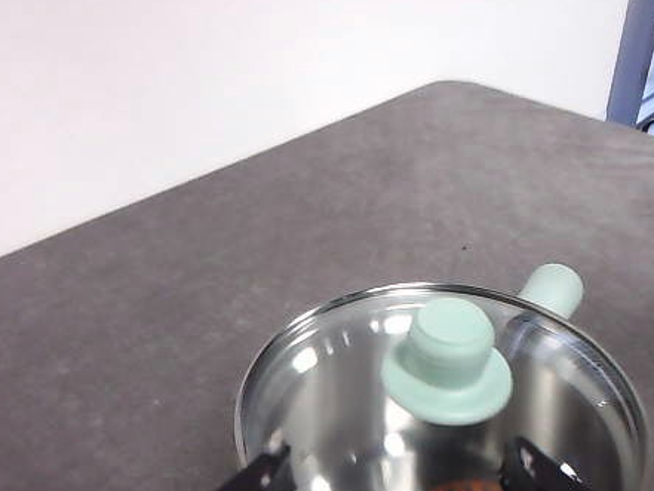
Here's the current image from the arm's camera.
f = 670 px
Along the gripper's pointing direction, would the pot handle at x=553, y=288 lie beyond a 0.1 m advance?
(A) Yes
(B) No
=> A
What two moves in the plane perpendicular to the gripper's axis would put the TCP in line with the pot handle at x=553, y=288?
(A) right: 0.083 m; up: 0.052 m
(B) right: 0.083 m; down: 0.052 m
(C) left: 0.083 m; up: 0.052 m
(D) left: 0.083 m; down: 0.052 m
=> B
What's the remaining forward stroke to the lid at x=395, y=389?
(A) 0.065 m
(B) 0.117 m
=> B
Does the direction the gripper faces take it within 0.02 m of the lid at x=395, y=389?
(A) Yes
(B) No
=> B
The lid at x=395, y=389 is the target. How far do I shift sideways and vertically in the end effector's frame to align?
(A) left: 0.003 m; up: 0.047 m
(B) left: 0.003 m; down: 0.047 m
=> B
